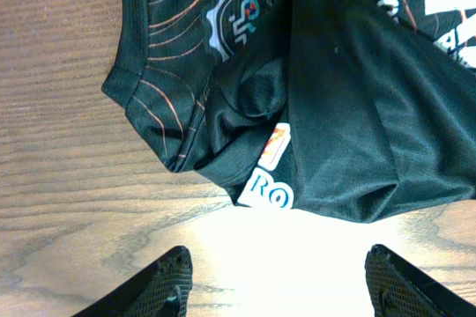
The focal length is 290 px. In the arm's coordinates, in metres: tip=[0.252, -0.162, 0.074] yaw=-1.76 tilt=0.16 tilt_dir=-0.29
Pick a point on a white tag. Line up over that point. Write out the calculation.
White tag: pixel (266, 194)
Where the gripper would land: (276, 183)
Offset right in the image ≈ -0.006 m
Offset up in the image ≈ -0.007 m
Image right, in the arm's axes = (cos(yaw), sin(yaw)) = (cos(-1.76), sin(-1.76)) = (-0.188, -0.982)
Image up, in the arm's axes = (-sin(yaw), cos(yaw)) = (0.982, -0.188)
Move = offset right × image right + offset up × image up = -0.006 × (-0.188, -0.982) + (-0.007) × (0.982, -0.188) = (-0.006, 0.007) m
New position = tip + move = (0.252, -0.162) + (-0.006, 0.007) = (0.246, -0.155) m
Distance to move = √((-0.006)² + 0.007²) = 0.009 m
Lined up to begin with (within 0.02 m)? 0.009 < 0.02, so yes
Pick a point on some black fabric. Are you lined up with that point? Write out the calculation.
Black fabric: pixel (413, 141)
Where the gripper would land: (276, 183)
Offset right in the image ≈ 0.077 m
Offset up in the image ≈ 0.024 m
Image right, in the arm's axes = (cos(yaw), sin(yaw)) = (cos(-1.76), sin(-1.76)) = (-0.188, -0.982)
Image up, in the arm's axes = (-sin(yaw), cos(yaw)) = (0.982, -0.188)
Move = offset right × image right + offset up × image up = 0.077 × (-0.188, -0.982) + 0.024 × (0.982, -0.188) = (0.009, -0.080) m
New position = tip + move = (0.252, -0.162) + (0.009, -0.080) = (0.261, -0.242) m
Distance to move = √(0.009² + (-0.080)²) = 0.081 m
Lined up (within 0.02 m)? 0.081 ≥ 0.02, so no
